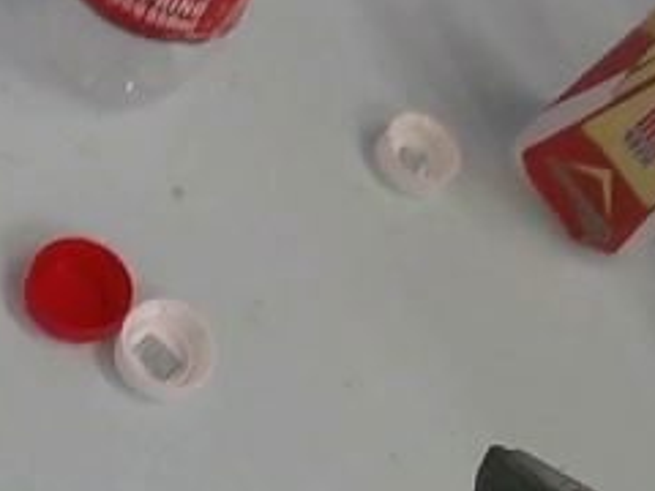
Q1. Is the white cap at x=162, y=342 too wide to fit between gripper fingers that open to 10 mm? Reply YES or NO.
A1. YES

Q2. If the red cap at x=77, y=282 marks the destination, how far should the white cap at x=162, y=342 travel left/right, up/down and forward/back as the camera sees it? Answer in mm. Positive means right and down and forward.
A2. -26, -18, -9

